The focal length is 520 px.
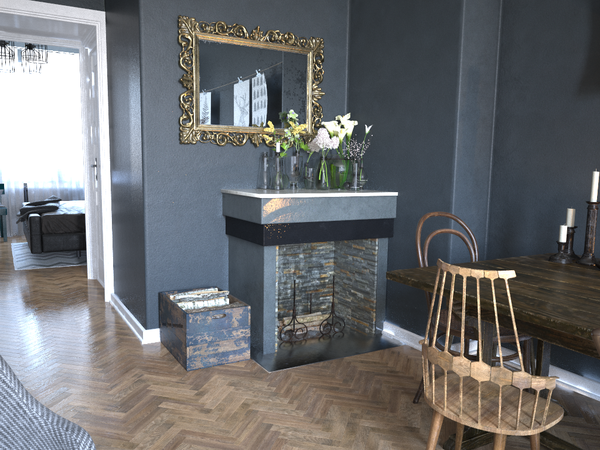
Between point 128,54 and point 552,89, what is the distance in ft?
8.42

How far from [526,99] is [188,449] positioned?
248 centimetres

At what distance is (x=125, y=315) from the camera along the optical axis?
3.77 metres

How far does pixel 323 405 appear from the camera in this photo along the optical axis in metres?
2.48

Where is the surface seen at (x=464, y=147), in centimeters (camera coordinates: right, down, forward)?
(95, -50, 299)

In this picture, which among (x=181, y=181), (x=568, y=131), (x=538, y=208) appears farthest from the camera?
(x=181, y=181)

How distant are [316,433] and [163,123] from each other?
80.3 inches

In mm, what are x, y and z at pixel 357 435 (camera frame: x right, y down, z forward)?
(243, 860, 2209)

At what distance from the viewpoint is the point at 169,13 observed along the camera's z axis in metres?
3.15

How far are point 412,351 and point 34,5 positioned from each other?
3566 mm

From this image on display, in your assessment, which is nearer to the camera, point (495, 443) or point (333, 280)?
point (495, 443)

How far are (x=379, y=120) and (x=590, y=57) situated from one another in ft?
4.33

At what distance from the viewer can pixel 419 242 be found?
242 centimetres

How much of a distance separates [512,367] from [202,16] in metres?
2.82

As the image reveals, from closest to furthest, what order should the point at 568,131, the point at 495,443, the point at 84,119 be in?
1. the point at 495,443
2. the point at 568,131
3. the point at 84,119

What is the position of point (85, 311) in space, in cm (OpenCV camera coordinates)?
(-164, 60, 398)

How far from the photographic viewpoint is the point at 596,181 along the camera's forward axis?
2.24 m

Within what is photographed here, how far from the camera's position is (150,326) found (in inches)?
131

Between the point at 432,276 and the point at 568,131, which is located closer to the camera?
the point at 432,276

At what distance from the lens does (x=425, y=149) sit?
125 inches

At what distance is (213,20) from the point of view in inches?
129

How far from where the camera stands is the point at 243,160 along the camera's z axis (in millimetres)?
3505

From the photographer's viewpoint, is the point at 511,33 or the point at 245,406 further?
the point at 511,33
